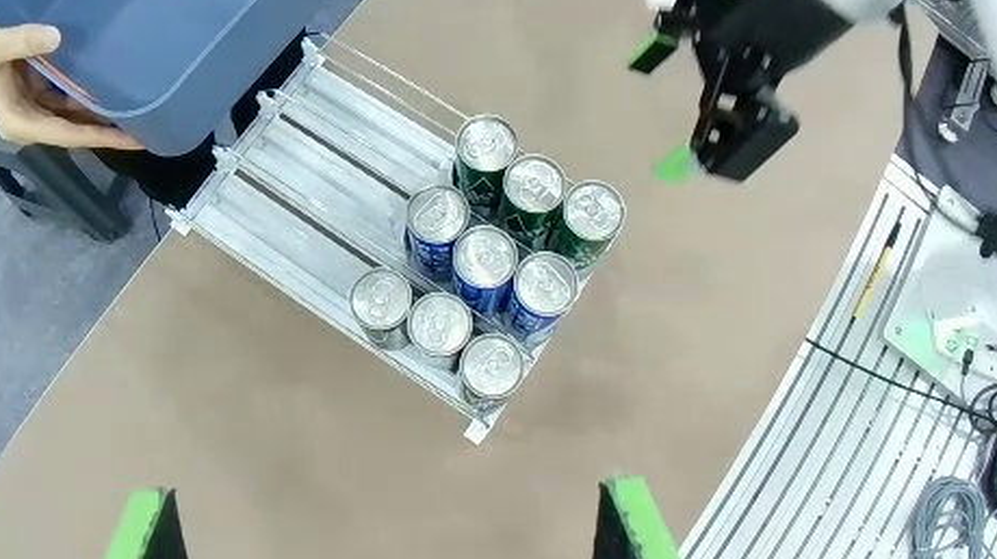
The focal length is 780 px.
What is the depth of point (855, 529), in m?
0.774
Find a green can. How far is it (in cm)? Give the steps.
Pixel: (534, 183)
Endpoints: (504, 194), (559, 207)
Size in the image = sqrt((559 - 504)^2 + (207 - 194)^2) = 57 px
Real size ≈ 4.6 cm
Depth = focal length * real size / size in the image = 780 * 4.6 / 57 = 62.9 cm
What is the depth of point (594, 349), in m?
0.727
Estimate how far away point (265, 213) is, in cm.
78.2
